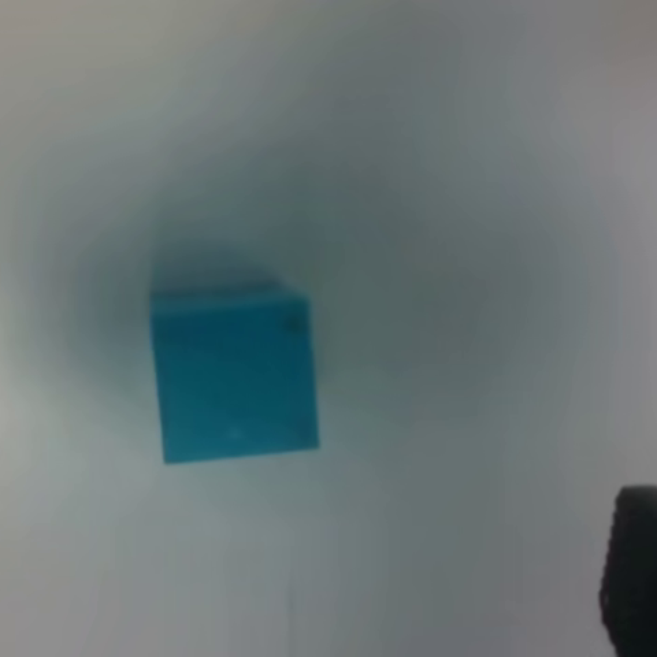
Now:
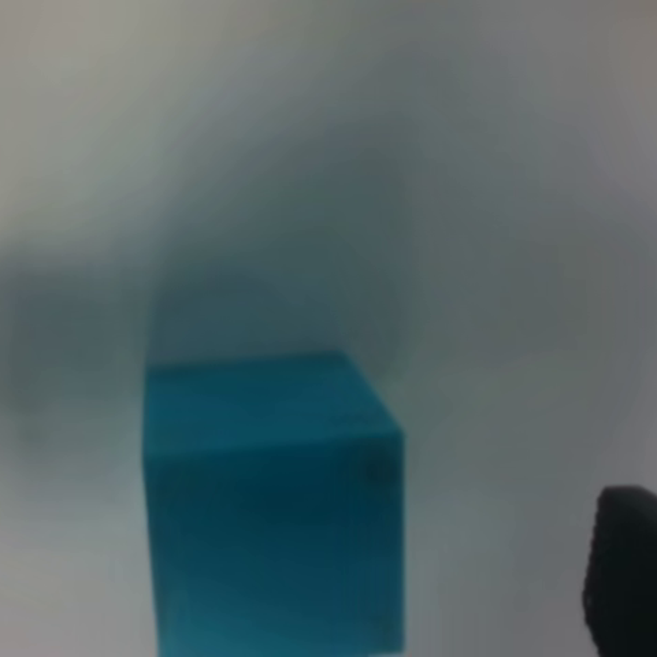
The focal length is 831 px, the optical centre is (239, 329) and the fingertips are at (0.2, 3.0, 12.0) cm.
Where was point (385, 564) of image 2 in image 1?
[301, 387]
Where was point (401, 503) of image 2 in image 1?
[309, 347]
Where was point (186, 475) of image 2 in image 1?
[178, 327]
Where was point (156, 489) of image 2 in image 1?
[160, 336]
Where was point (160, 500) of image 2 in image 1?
[162, 343]
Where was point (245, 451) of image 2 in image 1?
[212, 312]
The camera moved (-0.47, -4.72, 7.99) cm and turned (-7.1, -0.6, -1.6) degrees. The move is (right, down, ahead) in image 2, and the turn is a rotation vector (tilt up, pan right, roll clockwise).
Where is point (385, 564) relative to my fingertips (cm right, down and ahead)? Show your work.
In image 1: (301, 387)
Lens distortion: small
Without the rotation = (301, 387) rotated by (7.1, 0.6, 1.6) degrees = (309, 286)
Shift in y = 286 - 564 = -278 px
Pixels from centre = 286 - 329 = -43 px
Depth = (focal length · move down - pixels from centre · move ahead) / shift = (831 · (-4.72) - (-43) · 7.99) / (-278) = (-3922.32 - (-343.57)) / (-278) = -3578.75 / (-278) = 12.9 cm
Right of the camera = (x - centre x) · depth / focal length = (385 - 239) · 12.9 / 831 = 2.3 cm
Down from the camera = (y - centre y) · depth / focal length = (564 - 329) · 12.9 / 831 = 3.6 cm
Offset = (right, down, depth) - fingertips = (2.3, 3.6, 12.9) - (0.2, 3.0, 12.0) = (2.1, 0.6, 0.9) cm
Between the fingers? maybe
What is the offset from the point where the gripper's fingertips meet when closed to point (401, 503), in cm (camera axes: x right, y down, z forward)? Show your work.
In image 1: (309, 347)
Lens distortion: small
Without the rotation = (309, 347) rotated by (7.1, 0.6, 1.6) degrees = (319, 246)
Shift in y = 246 - 503 = -257 px
Pixels from centre = 246 - 329 = -83 px
Depth = (focal length · move down - pixels from centre · move ahead) / shift = (831 · (-4.72) - (-83) · 7.99) / (-257) = (-3922.32 - (-663.17)) / (-257) = -3259.15 / (-257) = 12.7 cm
Right of the camera = (x - centre x) · depth / focal length = (401 - 239) · 12.7 / 831 = 2.5 cm
Down from the camera = (y - centre y) · depth / focal length = (503 - 329) · 12.7 / 831 = 2.7 cm
Offset = (right, down, depth) - fingertips = (2.5, 2.7, 12.7) - (0.2, 3.0, 12.0) = (2.3, -0.3, 0.7) cm
Between the fingers? maybe
